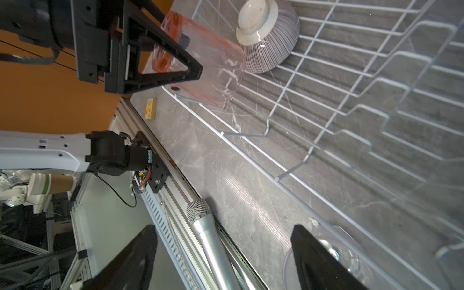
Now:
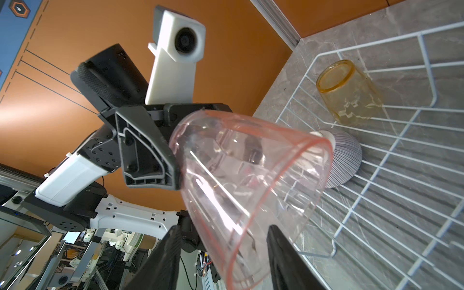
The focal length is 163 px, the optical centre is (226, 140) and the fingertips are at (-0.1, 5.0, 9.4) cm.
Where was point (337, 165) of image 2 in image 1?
[278, 41]
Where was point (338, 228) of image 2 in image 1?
[272, 109]
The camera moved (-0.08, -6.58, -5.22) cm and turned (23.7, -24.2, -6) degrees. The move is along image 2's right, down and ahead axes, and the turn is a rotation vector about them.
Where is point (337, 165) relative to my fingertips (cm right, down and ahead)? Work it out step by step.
Same point in image 1: (278, 41)
Lens distortion: small, but non-square pixels can throw off triangulation
Estimated depth ≈ 26.8 cm
Right of the camera ≈ 18.4 cm
Down from the camera ≈ 3.9 cm
From the fingertips = (right, down, depth) - fingertips = (18.4, 3.9, 26.8) - (-0.1, 5.0, 9.4) = (18.5, -1.1, 17.4) cm
Would closing now pinch that exact spot? no
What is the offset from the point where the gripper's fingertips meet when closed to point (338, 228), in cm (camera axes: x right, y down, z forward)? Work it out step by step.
Same point in image 1: (272, 109)
Lens distortion: small, but non-square pixels can throw off triangulation
Estimated depth ≈ 25.9 cm
Right of the camera ≈ 17.8 cm
Down from the camera ≈ 13.2 cm
From the fingertips = (right, down, depth) - fingertips = (17.8, 13.2, 25.9) - (-0.1, 5.0, 9.4) = (17.9, 8.2, 16.5) cm
Would closing now pinch that exact spot? no
